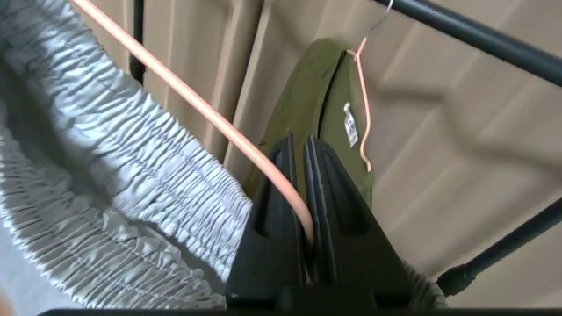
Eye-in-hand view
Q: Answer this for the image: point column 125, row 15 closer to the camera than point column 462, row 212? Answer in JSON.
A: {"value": false}
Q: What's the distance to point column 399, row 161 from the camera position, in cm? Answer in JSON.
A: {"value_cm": 61.1}
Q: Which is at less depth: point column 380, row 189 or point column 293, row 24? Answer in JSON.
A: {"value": "point column 293, row 24"}
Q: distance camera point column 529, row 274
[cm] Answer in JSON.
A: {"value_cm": 60.4}
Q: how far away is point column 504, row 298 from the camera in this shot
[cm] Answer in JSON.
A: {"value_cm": 65.8}
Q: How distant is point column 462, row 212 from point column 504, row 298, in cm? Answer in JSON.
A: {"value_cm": 25.9}
